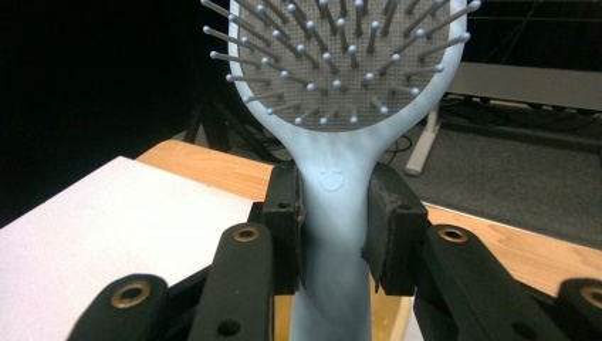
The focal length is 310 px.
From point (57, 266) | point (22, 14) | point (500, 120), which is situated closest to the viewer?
point (57, 266)

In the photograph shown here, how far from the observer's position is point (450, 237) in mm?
69

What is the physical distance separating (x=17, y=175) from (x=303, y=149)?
1.226m

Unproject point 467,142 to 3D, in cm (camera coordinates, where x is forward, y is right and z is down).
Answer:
(156.3, 85.1, -13.9)

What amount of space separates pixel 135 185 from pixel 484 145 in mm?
1592

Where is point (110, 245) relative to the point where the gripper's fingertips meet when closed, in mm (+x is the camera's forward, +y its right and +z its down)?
(249, -233, 82)

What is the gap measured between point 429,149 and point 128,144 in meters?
1.348

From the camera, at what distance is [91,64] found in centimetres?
105.8

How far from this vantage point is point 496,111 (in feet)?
5.779

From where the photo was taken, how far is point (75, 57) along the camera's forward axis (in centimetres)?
101.1

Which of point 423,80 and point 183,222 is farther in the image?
point 183,222

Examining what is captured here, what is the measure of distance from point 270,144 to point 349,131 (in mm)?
1566

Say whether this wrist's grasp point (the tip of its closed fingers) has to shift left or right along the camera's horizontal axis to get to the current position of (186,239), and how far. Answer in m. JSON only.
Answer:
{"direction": "left", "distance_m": 0.142}

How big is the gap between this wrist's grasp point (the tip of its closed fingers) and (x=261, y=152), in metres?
1.475

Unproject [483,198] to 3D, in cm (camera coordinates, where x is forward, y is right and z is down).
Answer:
(124.9, 74.4, 11.4)

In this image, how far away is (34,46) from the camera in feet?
2.997

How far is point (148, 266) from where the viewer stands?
1.092 feet

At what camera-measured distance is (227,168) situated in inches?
19.60

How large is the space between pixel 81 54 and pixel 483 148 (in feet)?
5.677

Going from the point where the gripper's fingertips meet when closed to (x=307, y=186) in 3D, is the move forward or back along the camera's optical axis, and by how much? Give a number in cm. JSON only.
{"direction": "back", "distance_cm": 1.8}

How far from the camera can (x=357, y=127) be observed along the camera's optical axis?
8.9 cm

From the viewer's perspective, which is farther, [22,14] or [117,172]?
[22,14]

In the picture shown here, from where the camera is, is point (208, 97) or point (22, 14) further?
point (208, 97)

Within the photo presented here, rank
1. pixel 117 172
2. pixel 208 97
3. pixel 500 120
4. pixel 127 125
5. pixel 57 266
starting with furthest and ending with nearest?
pixel 500 120, pixel 208 97, pixel 127 125, pixel 117 172, pixel 57 266

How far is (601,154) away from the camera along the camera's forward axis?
1.404 m

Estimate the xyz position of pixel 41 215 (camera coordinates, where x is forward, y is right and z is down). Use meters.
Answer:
(0.410, -0.346, 0.060)

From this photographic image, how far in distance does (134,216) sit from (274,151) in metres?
1.244
